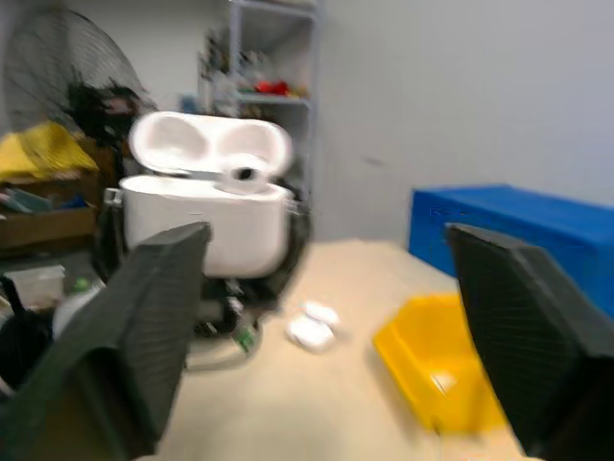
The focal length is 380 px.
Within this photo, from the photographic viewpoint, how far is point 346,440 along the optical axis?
12.42 inches

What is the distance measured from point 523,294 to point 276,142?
13.2 centimetres

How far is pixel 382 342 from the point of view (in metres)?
0.403

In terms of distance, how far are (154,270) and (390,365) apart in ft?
1.157

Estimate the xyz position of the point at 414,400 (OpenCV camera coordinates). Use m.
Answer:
(0.099, 0.153, 0.335)

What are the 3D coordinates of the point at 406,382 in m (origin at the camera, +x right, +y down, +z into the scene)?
(0.097, 0.145, 0.356)

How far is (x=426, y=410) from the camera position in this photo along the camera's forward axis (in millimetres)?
321

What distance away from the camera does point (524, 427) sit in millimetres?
69

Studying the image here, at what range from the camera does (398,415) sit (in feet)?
1.126

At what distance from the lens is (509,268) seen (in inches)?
2.76

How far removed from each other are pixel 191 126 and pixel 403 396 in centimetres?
32.3

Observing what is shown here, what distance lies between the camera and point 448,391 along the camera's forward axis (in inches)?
12.13

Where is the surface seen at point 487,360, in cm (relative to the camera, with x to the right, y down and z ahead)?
(3.9, 2.8, 7.9)

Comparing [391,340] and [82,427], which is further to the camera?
[391,340]

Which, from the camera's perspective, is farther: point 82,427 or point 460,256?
point 460,256

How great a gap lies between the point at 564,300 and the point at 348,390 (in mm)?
345

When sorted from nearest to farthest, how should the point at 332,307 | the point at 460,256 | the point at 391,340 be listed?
the point at 460,256 → the point at 391,340 → the point at 332,307

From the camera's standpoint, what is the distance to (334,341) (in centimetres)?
45.3

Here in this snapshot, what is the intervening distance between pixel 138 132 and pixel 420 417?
0.315 metres

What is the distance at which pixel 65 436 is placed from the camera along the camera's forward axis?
0.057 metres

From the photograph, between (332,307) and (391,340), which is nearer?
(391,340)

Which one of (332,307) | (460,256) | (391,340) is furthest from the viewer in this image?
(332,307)
